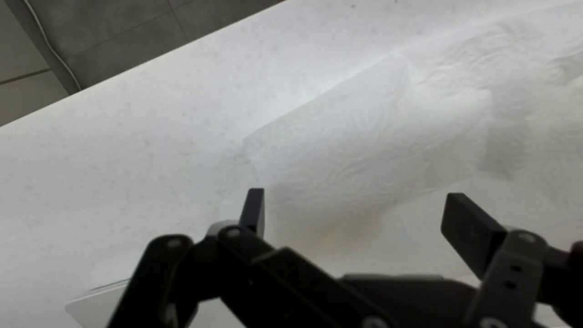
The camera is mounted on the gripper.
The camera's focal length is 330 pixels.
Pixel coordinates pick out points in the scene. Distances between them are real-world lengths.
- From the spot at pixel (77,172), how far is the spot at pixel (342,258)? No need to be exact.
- 9 in
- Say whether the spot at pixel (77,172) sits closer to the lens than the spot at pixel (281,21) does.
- no
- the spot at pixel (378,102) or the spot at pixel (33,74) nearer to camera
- the spot at pixel (378,102)
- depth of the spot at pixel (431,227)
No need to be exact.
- 10 in
